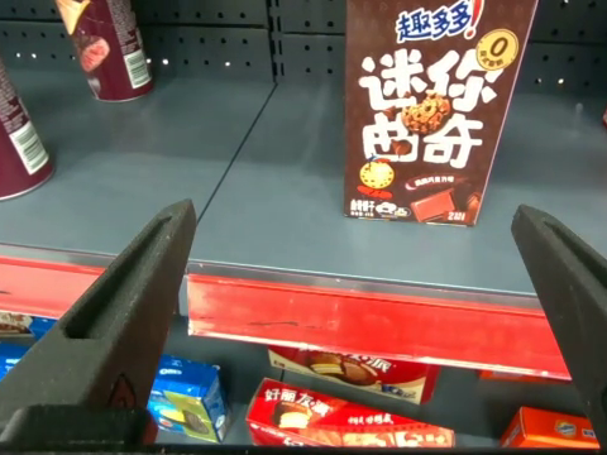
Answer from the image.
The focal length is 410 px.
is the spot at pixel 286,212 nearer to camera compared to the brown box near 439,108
nope
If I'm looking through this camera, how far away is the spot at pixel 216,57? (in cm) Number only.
44.9
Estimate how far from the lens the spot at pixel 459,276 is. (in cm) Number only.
23.5
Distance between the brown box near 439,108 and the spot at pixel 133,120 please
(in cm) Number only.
30.1
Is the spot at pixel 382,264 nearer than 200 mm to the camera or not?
nope
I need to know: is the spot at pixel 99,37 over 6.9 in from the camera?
yep
